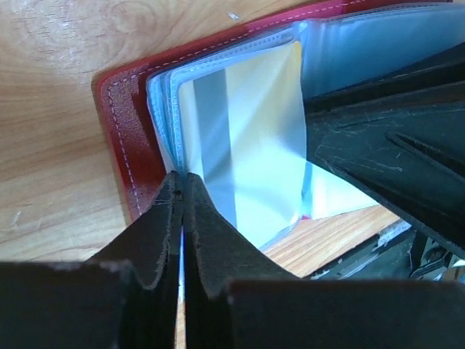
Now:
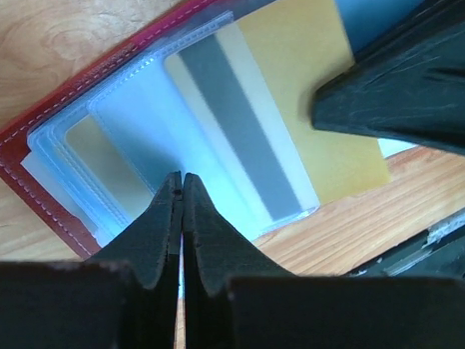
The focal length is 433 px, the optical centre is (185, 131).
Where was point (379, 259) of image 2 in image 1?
[340, 260]
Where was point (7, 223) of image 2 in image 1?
[29, 202]
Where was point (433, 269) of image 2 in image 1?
[377, 271]
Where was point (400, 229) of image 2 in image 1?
[359, 232]
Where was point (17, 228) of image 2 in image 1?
[38, 208]
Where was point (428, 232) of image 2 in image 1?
[378, 236]
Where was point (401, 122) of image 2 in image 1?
moved
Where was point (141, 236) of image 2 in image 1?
on the gripper
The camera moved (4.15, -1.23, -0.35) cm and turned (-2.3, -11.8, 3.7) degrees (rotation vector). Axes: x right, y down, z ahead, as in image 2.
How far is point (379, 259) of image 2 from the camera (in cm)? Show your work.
Same point in image 1: (340, 260)
Lens distortion: small
Corrected for the turn = (340, 260) rotated by (2.3, 11.8, -3.7) degrees = (456, 240)
Shift in x = 456 − 379 = 77 px
Pixels from centre = 456 − 185 = 271 px
Depth = (focal length × move right − pixels from centre × move ahead) / shift = (433 × 4.15 − 271 × (-0.35)) / 77 = (1796.95 − (-94.85)) / 77 = 1891.8 / 77 = 24.6 cm
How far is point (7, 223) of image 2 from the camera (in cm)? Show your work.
Same point in image 1: (29, 202)
Lens distortion: small
Corrected for the turn = (29, 202) rotated by (2.3, 11.8, -3.7) degrees = (129, 188)
Shift in x = 129 − 7 = 122 px
Pixels from centre = 129 − 185 = -56 px
Depth = (focal length × move right − pixels from centre × move ahead) / shift = (433 × 4.15 − (-56) × (-0.35)) / 122 = (1796.95 − 19.6) / 122 = 1777.35 / 122 = 14.6 cm
